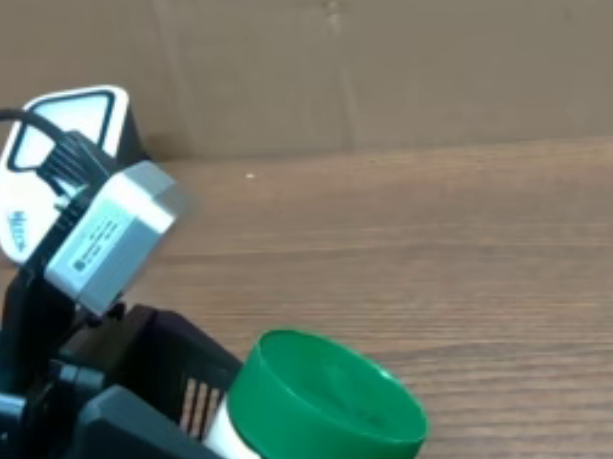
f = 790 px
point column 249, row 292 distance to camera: 49.0 cm
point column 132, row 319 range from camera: 29.8 cm
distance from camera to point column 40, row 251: 23.9 cm
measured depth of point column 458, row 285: 45.6 cm
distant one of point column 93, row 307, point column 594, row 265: Point column 594, row 265
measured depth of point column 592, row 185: 52.7 cm
